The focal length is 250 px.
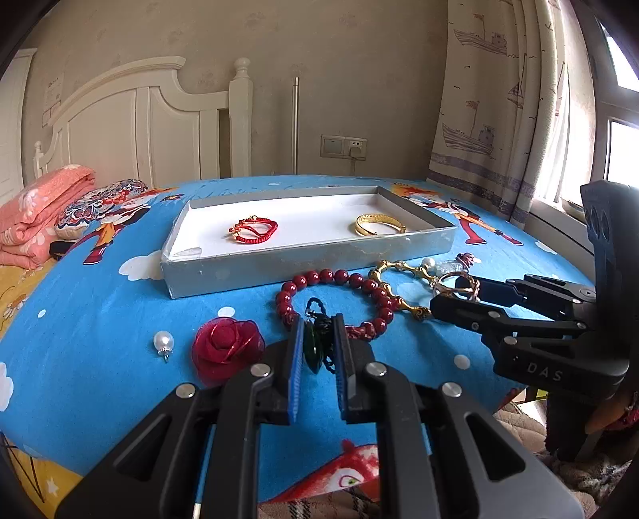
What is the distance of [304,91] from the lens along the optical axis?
75.2cm

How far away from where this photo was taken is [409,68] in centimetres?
69.5

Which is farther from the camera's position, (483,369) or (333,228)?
(333,228)

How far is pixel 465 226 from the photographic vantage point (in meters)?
0.351

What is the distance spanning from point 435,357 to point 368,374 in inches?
3.63

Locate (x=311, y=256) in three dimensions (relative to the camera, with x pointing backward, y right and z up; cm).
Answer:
(-19.5, -0.6, 0.5)

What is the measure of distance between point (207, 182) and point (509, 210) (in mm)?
695

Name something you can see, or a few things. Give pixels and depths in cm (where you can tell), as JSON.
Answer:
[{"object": "red cord bracelet", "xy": [254, 229]}, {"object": "loose pearl drop", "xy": [164, 342], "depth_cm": 12.3}, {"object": "gold cuff", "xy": [380, 224], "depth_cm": 31.2}, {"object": "dark green pendant", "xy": [312, 351], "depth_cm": 11.2}, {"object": "grey tray", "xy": [308, 263], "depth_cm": 19.7}]

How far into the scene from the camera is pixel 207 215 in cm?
29.5

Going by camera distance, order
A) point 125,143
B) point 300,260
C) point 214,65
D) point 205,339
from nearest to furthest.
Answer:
point 205,339 < point 300,260 < point 214,65 < point 125,143

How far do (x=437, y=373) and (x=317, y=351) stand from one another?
0.077 meters

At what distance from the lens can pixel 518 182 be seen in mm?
402

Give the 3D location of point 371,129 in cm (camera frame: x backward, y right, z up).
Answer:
(-83.3, 20.3, 51.0)

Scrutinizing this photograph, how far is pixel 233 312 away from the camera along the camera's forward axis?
16.6cm

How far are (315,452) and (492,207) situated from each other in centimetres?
72.5

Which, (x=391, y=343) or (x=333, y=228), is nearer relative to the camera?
(x=391, y=343)

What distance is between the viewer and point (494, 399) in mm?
102

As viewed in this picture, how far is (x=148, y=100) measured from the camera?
655mm
